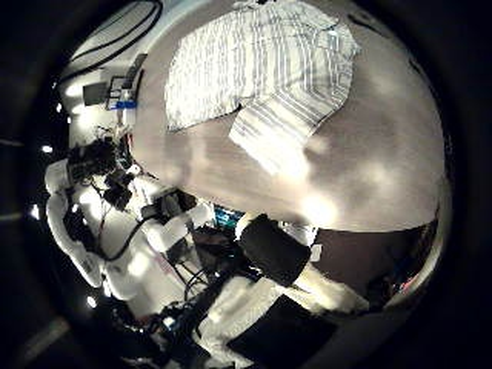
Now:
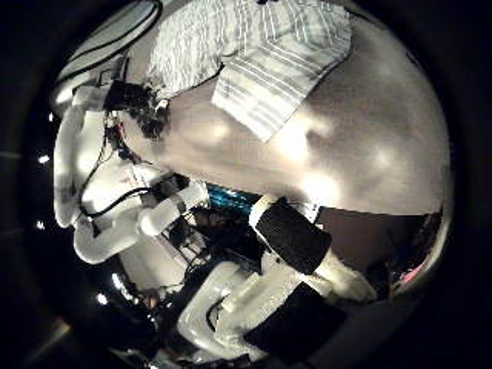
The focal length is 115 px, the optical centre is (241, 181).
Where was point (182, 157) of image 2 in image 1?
[194, 180]
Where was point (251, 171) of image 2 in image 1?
[259, 198]
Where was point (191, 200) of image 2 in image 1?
[199, 219]
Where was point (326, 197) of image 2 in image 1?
[324, 220]
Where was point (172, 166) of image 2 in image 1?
[185, 188]
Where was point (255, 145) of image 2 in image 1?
[264, 176]
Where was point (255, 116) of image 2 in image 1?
[265, 153]
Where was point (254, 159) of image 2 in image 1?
[263, 188]
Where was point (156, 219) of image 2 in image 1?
[166, 235]
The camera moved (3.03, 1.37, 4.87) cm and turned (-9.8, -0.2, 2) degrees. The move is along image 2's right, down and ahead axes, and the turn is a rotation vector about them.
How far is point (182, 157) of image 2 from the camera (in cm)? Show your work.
Same point in image 1: (194, 180)
Lens distortion: too large to triangulate
Depth ~ 40.1 cm
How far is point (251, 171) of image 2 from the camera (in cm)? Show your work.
Same point in image 1: (259, 198)
Lens distortion: small
Without the rotation = (259, 198) rotated by (9.8, 0.2, -2) degrees = (259, 178)
Disparity in x = 259 - 251 = 8 px, too small to triangulate
Depth ~ 28.0 cm
